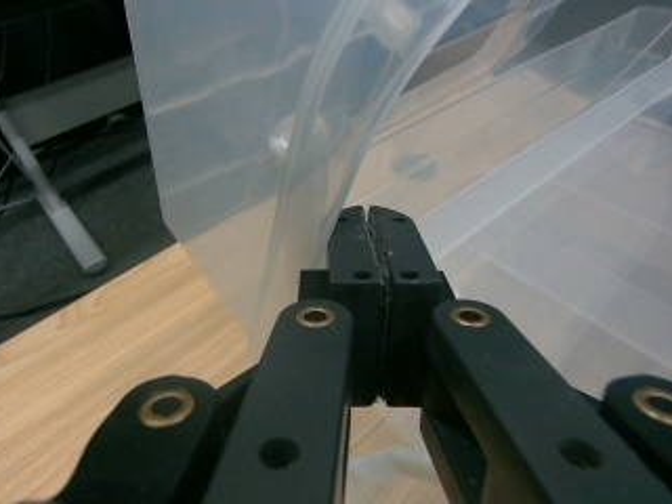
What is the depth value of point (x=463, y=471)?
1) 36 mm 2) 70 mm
2

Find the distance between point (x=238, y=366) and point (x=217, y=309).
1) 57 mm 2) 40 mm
1

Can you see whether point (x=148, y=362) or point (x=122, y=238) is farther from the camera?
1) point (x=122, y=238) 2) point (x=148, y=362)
1

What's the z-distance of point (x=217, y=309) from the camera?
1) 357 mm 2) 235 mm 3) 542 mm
1

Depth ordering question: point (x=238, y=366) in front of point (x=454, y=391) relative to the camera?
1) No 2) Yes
1

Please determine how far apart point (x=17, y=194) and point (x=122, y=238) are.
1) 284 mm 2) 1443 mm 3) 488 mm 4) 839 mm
3

